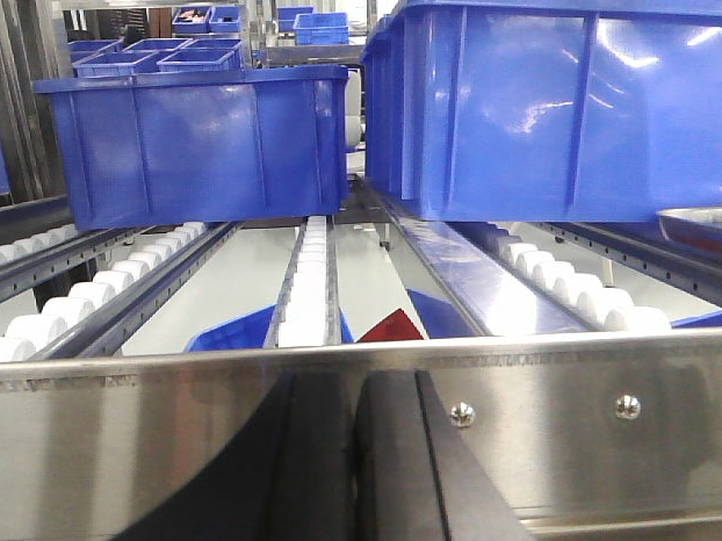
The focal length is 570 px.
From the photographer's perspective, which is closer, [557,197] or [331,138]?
[557,197]

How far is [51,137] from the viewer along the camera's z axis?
828 millimetres

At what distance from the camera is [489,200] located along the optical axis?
0.476m

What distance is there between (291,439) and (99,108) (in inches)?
25.52

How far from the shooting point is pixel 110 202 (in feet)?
2.188

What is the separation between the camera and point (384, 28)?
1.897 feet

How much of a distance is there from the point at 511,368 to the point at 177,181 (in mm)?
550

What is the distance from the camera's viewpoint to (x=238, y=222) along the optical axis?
718 mm

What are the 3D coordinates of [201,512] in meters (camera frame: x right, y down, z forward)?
(-0.019, 0.029, 0.069)

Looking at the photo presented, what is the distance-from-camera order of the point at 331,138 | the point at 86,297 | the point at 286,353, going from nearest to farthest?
the point at 286,353 < the point at 86,297 < the point at 331,138

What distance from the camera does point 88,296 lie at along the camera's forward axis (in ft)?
1.262

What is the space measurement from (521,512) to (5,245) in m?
0.590

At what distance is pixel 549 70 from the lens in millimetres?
441

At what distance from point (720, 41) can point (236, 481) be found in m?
0.508

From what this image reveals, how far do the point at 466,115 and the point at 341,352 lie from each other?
30.8 centimetres

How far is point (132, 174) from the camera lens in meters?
0.651

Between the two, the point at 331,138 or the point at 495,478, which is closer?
the point at 495,478

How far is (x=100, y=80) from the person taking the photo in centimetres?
62.6

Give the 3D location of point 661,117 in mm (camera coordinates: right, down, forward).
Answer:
(237, -121, 460)

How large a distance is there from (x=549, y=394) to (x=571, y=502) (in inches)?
1.51

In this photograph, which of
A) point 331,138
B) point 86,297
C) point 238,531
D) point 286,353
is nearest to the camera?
point 238,531

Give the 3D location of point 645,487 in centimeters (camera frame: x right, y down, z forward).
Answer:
(9.8, 7.4, 20.5)
